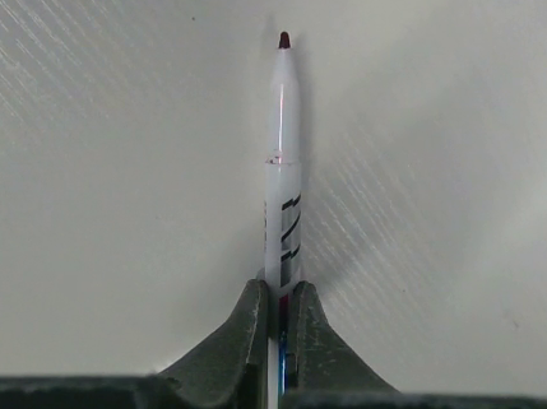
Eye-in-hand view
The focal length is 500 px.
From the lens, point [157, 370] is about 145mm away.
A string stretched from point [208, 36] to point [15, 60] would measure 45mm.
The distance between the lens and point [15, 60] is 122mm.
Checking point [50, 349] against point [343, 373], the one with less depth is point [343, 373].
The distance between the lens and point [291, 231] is 140mm.
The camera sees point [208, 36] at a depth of 131mm.
